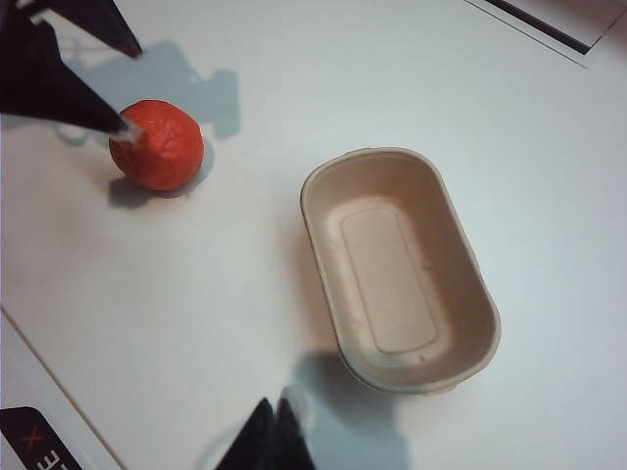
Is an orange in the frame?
Yes.
